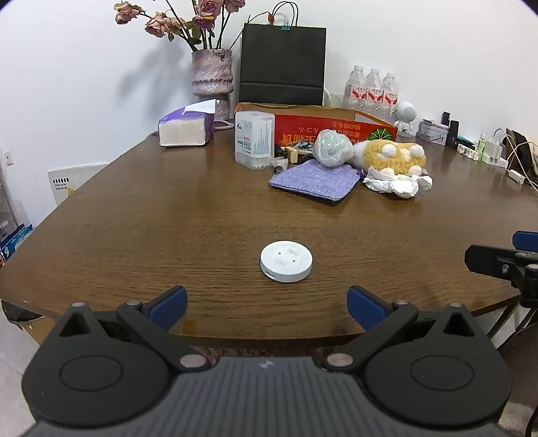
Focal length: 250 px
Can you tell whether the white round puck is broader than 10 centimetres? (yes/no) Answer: no
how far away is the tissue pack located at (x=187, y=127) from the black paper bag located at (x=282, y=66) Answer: around 39.3 centimetres
